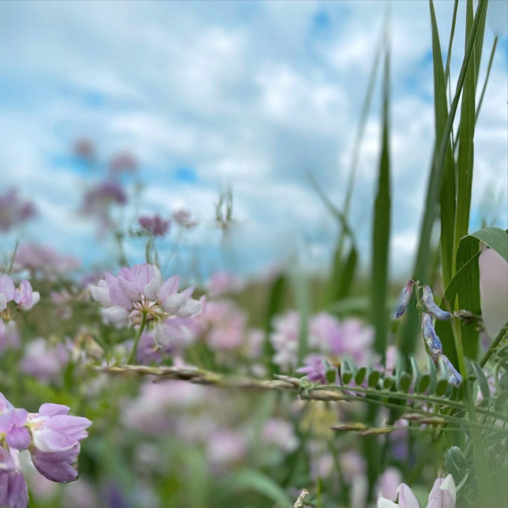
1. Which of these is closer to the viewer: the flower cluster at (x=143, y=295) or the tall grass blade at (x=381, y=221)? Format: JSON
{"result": "flower cluster"}
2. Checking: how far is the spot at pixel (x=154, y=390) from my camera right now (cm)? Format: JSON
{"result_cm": 51.5}
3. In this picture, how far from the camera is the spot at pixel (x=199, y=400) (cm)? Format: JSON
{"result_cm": 49.4}
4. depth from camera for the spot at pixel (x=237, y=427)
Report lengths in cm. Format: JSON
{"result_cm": 50.3}
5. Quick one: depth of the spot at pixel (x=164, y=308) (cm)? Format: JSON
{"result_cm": 23.3}
